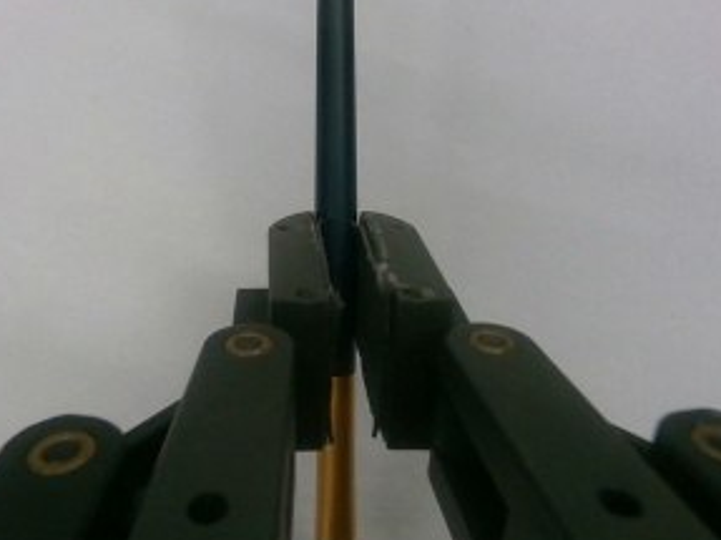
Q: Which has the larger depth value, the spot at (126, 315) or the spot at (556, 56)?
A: spot at (556, 56)
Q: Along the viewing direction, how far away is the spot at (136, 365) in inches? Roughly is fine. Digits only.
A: 5
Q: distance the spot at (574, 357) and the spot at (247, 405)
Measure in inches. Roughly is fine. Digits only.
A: 4
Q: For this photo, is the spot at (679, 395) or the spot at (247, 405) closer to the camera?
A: spot at (247, 405)
